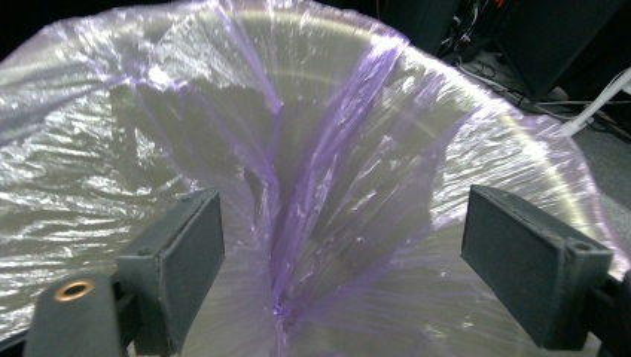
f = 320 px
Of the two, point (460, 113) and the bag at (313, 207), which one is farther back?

The bag at (313, 207)

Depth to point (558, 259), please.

~0.062 metres

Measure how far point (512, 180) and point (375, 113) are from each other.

~0.073 metres

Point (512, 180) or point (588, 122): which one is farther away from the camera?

Point (588, 122)

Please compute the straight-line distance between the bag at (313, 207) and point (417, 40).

~1.468 metres

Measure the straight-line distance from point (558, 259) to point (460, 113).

~0.090 metres

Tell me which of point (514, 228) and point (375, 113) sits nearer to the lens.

Point (514, 228)

